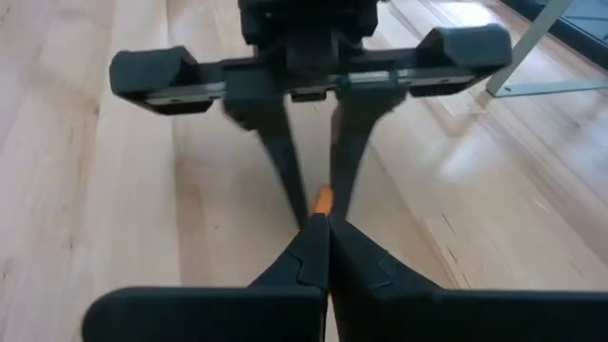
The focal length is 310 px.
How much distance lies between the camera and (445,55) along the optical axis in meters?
0.135

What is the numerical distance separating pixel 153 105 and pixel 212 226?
0.071m

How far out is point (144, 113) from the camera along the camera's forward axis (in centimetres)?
21.4

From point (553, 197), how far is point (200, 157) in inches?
10.06

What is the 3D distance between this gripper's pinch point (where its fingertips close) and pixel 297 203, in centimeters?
4.6

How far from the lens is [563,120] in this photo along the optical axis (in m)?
0.301

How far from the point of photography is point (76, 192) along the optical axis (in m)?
0.167

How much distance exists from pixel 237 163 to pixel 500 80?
26.8 cm

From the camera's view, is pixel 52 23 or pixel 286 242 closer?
pixel 286 242

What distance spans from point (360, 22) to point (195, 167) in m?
0.125

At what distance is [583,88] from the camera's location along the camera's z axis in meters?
0.350

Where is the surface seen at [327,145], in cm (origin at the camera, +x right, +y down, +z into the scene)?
(1.8, -2.1, 22.3)

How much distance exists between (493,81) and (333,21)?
0.245 meters

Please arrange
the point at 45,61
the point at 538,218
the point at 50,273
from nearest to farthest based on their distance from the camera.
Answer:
1. the point at 50,273
2. the point at 538,218
3. the point at 45,61

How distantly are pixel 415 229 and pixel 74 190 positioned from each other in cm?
19.7

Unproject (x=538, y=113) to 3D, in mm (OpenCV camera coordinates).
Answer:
(234, -61, 301)

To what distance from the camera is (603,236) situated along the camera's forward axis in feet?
0.687

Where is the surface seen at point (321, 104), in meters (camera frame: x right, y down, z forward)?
(0.016, -0.057, 0.252)

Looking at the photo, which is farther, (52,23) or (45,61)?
(52,23)

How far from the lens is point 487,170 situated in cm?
23.4

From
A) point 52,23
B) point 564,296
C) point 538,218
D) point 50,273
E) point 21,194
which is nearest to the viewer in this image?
point 564,296

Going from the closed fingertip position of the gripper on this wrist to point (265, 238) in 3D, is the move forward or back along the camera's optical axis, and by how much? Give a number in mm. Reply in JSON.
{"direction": "forward", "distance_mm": 59}

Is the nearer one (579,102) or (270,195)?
(270,195)

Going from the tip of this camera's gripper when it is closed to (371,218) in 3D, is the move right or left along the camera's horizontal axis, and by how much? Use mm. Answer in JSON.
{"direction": "right", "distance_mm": 32}

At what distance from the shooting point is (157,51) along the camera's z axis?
0.434 feet

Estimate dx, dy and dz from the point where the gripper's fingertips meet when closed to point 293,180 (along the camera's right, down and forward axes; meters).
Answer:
(-0.015, -0.016, 0.042)

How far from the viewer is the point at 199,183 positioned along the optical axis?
18.4cm
